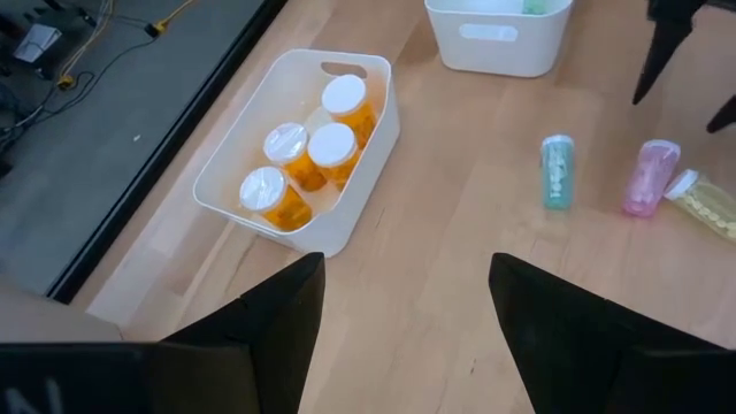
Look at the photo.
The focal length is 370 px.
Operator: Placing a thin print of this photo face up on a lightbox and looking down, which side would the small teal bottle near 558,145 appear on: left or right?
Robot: Right.
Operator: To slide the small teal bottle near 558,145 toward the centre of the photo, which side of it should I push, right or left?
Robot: Right.
